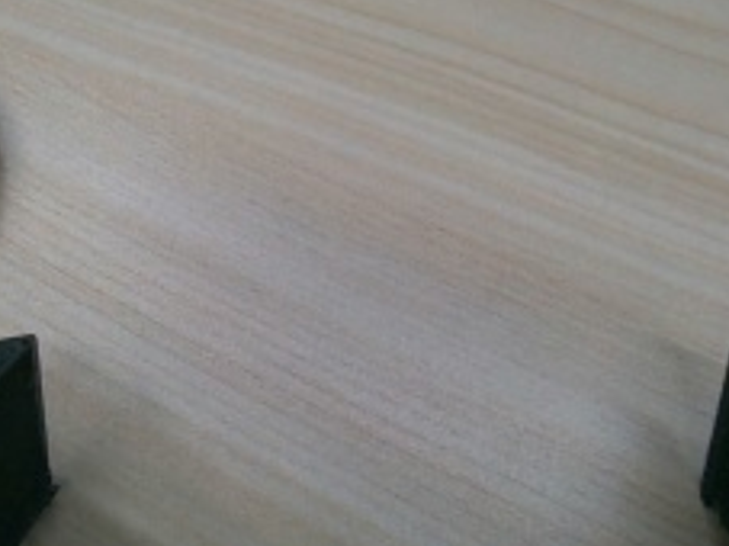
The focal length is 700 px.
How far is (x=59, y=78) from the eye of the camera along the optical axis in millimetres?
132

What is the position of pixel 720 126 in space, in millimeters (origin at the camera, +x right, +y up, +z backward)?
(66, 27, -137)

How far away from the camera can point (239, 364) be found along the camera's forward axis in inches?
4.15

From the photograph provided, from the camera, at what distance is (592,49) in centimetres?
14.5

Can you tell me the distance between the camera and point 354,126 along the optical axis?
131mm

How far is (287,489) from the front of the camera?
0.10 metres

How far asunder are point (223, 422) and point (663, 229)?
8.1 centimetres

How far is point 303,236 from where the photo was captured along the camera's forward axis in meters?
0.12

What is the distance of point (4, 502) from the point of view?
70 millimetres

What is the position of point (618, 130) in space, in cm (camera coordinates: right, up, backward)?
(4.6, 2.6, -13.5)

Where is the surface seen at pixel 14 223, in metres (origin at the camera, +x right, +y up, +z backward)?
(-0.060, 0.009, -0.115)

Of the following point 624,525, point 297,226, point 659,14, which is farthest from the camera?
point 659,14

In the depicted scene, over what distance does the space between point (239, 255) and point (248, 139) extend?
25mm

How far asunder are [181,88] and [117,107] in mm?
13

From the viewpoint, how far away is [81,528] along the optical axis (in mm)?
92

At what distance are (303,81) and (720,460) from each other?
0.09 m

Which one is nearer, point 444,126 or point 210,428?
point 210,428

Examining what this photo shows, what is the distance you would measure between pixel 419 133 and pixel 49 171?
0.07 metres

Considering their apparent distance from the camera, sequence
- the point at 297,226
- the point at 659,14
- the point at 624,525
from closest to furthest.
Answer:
the point at 624,525 < the point at 297,226 < the point at 659,14

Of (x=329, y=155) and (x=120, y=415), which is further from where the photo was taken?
(x=329, y=155)

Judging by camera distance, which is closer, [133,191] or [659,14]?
[133,191]

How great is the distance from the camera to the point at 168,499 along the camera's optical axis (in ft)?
0.31

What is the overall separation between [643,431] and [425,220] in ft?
0.16
